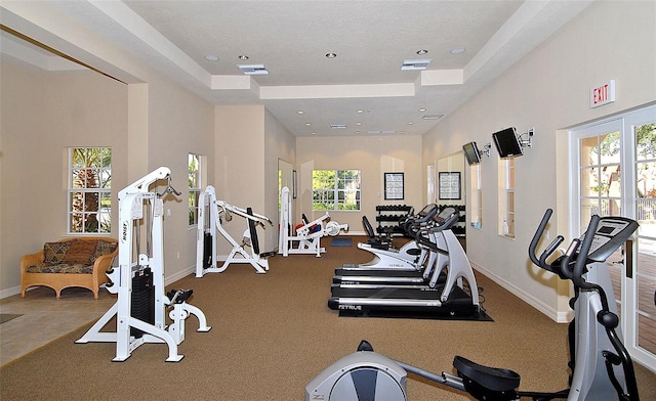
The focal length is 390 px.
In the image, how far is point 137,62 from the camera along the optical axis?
16.6 ft

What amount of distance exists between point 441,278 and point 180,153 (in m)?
4.37

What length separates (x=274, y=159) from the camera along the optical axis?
8.76 m

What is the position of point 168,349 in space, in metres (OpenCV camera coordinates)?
(-1.40, 1.31, 3.43)

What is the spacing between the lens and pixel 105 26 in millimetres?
4086

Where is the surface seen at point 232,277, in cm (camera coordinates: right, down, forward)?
(-155, 125, 630)

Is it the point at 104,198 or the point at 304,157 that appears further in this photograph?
the point at 304,157

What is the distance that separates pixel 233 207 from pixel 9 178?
3106 mm

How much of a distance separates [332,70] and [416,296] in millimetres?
3738

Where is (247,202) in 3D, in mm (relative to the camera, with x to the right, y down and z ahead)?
(-1606, 31, 7770)

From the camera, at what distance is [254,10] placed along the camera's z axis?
416cm

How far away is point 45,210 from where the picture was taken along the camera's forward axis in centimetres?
597

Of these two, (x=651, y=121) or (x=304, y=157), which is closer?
(x=651, y=121)

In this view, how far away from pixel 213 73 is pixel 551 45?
16.0 ft

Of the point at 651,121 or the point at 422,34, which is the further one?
the point at 422,34

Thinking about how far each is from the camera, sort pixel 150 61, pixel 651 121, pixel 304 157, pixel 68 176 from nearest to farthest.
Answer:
pixel 651 121 → pixel 150 61 → pixel 68 176 → pixel 304 157

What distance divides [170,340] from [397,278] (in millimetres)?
3046

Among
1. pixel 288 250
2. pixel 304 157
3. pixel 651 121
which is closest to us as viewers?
pixel 651 121

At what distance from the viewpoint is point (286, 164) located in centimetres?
1030

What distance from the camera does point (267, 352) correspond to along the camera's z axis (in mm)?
3375

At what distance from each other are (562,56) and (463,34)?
1.22 metres

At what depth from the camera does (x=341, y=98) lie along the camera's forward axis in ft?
23.7

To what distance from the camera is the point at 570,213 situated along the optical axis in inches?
163
